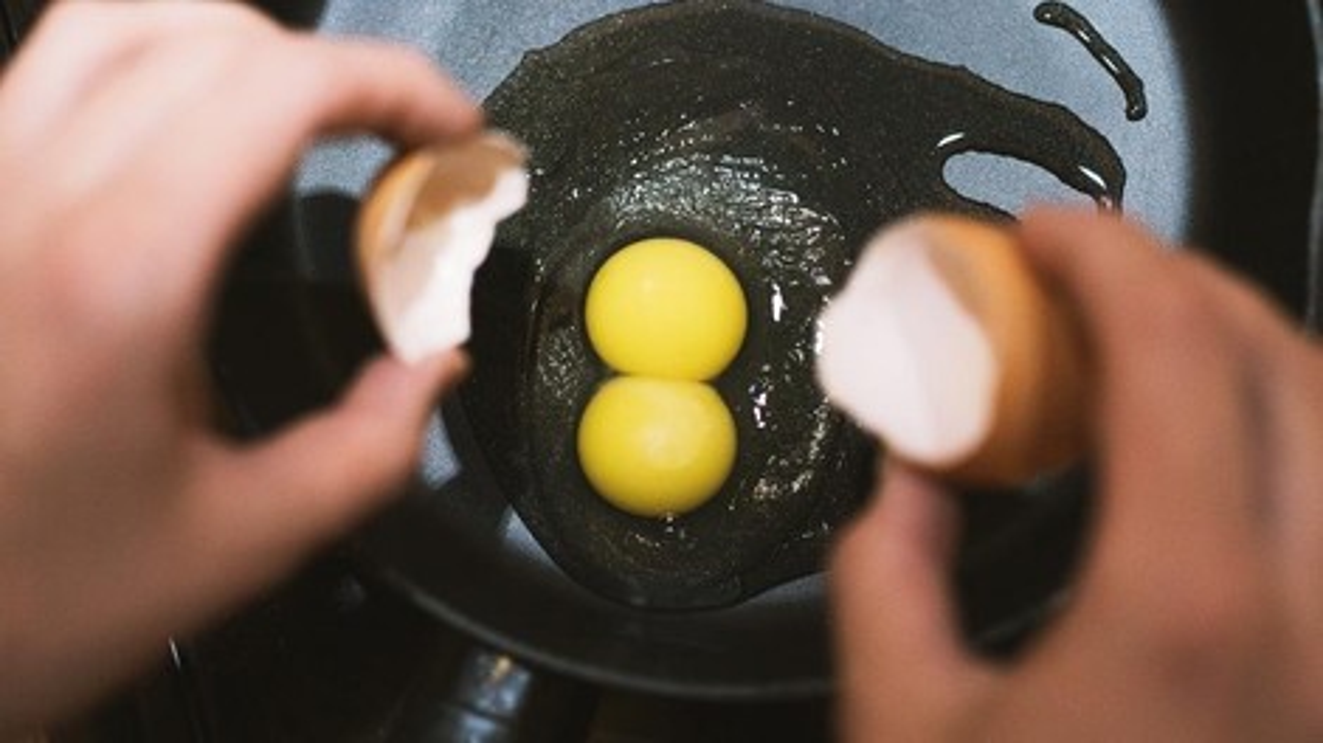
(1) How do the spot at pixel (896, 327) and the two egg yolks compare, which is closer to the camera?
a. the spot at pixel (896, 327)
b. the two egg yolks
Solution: a. the spot at pixel (896, 327)
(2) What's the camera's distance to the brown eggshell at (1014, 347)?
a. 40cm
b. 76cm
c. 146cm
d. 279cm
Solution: a. 40cm
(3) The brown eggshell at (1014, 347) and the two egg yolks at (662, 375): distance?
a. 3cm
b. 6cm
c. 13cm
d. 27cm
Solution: c. 13cm
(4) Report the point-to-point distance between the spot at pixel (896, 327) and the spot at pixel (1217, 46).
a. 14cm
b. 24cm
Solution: a. 14cm
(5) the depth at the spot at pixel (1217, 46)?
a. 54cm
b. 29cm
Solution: a. 54cm
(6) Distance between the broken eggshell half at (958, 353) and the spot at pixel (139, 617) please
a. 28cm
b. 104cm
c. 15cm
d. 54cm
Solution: c. 15cm
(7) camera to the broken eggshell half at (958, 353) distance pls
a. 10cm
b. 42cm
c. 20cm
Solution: b. 42cm
